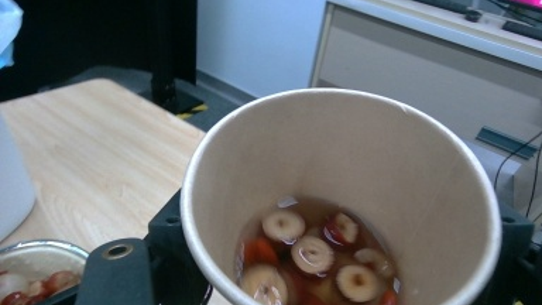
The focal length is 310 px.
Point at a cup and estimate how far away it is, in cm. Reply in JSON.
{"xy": [338, 146], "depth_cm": 11.9}
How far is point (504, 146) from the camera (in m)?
1.247
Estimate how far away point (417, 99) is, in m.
1.353
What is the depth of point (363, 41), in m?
1.354
